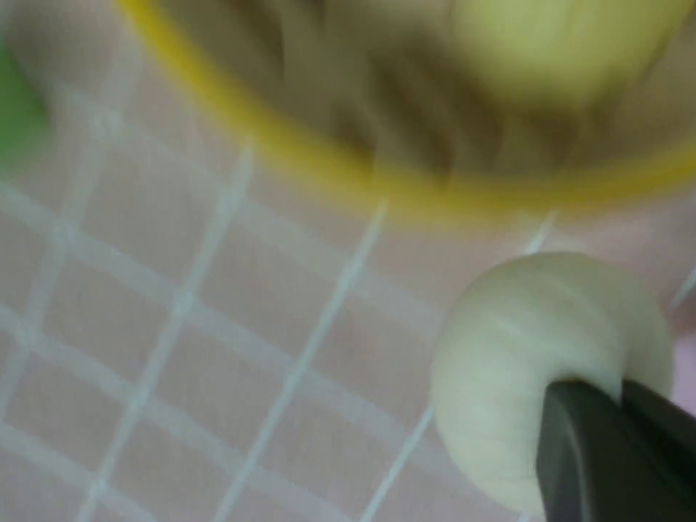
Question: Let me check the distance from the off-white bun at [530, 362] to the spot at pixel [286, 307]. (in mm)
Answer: Approximately 140mm

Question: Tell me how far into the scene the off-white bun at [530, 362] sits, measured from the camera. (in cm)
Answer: Approximately 11cm

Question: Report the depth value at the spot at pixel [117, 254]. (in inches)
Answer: Approximately 9in

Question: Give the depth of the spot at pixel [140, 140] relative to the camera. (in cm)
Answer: Approximately 23cm

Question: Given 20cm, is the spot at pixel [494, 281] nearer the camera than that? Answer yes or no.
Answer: Yes

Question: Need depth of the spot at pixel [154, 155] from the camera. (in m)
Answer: Approximately 0.23m

